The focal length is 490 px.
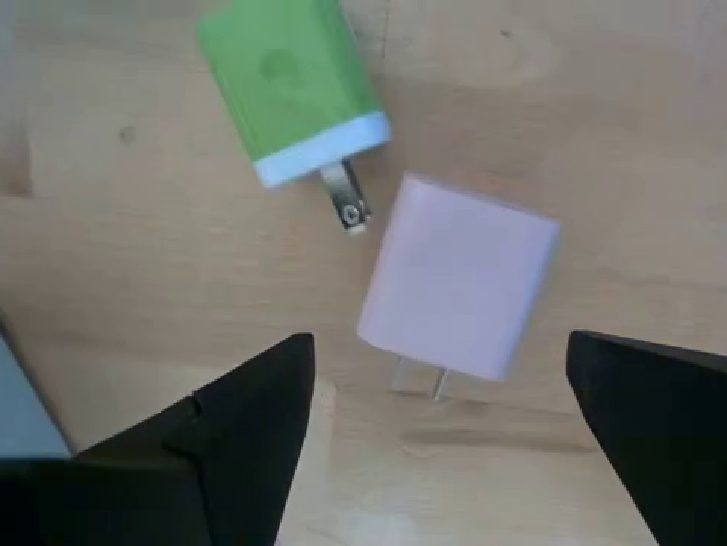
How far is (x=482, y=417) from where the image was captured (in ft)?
0.519

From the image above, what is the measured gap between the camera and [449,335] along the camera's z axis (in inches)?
4.78

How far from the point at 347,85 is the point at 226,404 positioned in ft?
0.228

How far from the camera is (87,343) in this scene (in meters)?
0.167

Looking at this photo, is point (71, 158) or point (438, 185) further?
point (71, 158)

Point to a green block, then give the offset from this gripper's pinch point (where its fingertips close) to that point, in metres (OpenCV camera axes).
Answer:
(290, 82), offset (-0.034, -0.059, -0.002)

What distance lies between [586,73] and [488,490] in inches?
5.31

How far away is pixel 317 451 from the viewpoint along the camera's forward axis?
0.169 m

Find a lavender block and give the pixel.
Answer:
(462,293)

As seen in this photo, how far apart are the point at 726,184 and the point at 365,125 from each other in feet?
0.341

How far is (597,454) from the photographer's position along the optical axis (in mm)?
157

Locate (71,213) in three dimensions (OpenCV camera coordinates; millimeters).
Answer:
(-87, -18, 155)

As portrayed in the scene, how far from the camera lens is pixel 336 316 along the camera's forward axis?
154mm

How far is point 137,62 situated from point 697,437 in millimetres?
155

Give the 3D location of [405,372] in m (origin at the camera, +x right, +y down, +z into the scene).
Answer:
(0.014, 0.032, 0.157)

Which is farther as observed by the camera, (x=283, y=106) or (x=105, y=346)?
(x=105, y=346)

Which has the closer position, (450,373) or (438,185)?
(438,185)

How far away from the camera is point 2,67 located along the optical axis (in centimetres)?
14.5

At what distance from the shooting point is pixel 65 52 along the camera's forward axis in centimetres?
14.1
